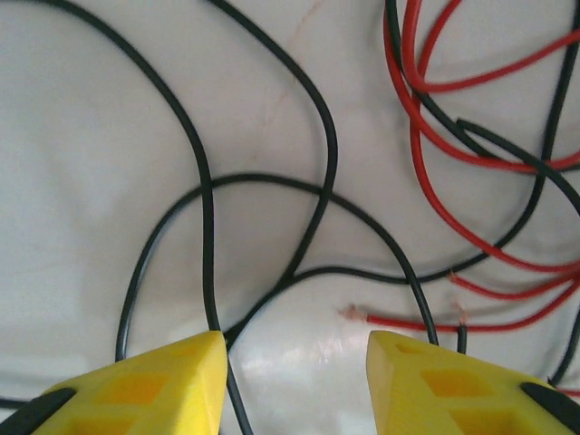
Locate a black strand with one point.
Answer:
(207, 227)

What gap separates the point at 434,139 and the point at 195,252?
8.6cm

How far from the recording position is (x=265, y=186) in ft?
0.387

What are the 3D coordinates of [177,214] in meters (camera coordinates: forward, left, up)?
(0.114, 0.036, 0.001)

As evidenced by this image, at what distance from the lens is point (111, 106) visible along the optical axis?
106 mm

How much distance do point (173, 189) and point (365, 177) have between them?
6.4 cm

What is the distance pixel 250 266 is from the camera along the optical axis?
0.397 ft

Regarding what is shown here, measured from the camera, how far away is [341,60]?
0.383 ft

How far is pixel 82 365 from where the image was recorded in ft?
0.379

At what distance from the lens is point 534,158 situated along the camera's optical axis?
0.118m

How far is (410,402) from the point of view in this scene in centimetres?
6.1

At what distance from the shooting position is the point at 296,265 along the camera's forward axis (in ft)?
0.400

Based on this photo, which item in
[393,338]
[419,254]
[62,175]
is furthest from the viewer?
[419,254]

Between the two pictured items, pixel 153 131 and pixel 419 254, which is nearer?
pixel 153 131

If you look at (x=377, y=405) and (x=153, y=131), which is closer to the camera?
(x=377, y=405)

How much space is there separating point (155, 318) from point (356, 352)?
0.073 metres

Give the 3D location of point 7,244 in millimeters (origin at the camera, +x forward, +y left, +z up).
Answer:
(107, 86, -8)

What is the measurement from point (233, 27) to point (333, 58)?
33 millimetres
